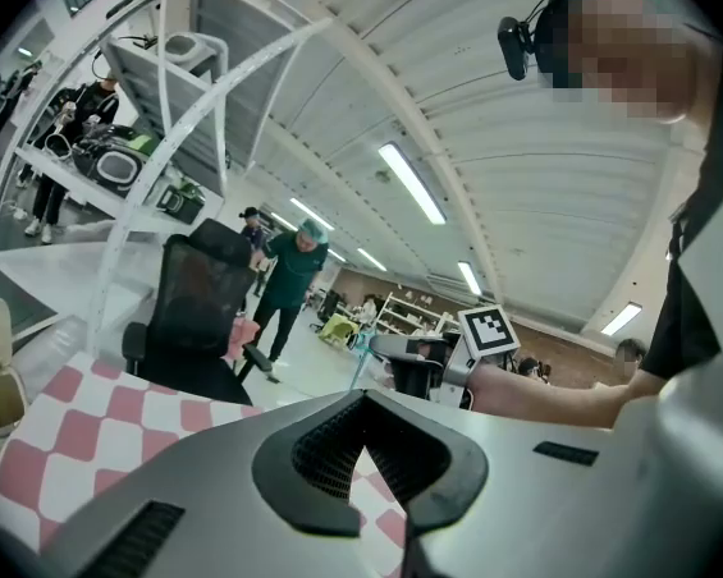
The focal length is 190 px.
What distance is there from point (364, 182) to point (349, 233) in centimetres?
217.3

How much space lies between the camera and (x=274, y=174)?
4121 mm

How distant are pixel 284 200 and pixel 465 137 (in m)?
4.955

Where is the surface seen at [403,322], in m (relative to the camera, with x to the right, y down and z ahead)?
(1.118, 0.900, 4.994)

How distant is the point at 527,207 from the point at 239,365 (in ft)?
10.932

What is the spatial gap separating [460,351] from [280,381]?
2.086 m

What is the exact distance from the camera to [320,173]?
2.990 m

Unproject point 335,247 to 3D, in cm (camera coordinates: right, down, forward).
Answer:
(-69.4, -113.1, 515.3)

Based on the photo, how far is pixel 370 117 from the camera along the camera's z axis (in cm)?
170.9

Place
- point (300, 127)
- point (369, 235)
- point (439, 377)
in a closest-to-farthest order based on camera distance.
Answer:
point (439, 377) < point (300, 127) < point (369, 235)

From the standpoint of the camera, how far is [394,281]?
16.963 ft

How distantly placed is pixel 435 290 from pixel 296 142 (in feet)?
14.935

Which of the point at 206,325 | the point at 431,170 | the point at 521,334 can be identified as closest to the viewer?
the point at 206,325

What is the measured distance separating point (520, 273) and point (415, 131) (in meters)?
2.857

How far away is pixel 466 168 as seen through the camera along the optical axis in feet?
5.651

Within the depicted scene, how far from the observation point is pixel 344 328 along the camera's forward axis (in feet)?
13.682

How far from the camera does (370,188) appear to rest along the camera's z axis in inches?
120.60

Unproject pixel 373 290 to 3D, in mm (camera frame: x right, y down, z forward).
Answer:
(311, 53, 5211)

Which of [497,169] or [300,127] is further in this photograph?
[300,127]

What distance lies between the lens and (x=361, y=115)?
173.8cm

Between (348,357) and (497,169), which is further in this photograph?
(348,357)

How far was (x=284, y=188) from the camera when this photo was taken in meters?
4.492

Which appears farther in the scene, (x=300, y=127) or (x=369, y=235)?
(x=369, y=235)
